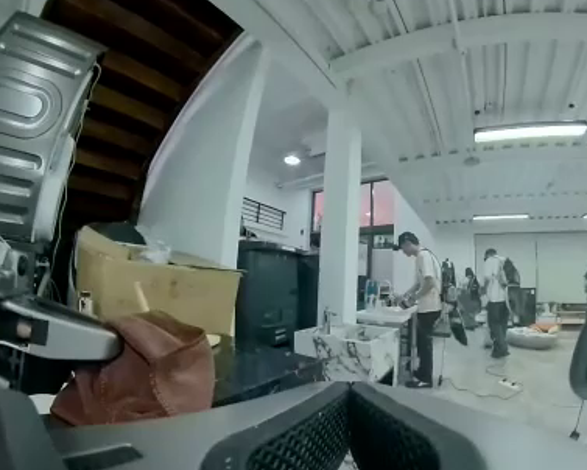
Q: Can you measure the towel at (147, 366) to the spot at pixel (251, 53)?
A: approx. 2.06 m
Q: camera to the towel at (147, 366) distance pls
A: approx. 0.16 m
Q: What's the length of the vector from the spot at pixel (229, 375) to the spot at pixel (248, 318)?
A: approx. 0.93 m
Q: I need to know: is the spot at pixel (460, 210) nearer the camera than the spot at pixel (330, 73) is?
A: no
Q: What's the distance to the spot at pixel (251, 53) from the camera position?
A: approx. 1.61 m
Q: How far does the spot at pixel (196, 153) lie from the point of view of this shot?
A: approx. 1.70 m
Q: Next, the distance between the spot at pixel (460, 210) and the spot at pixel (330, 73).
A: approx. 4.08 m
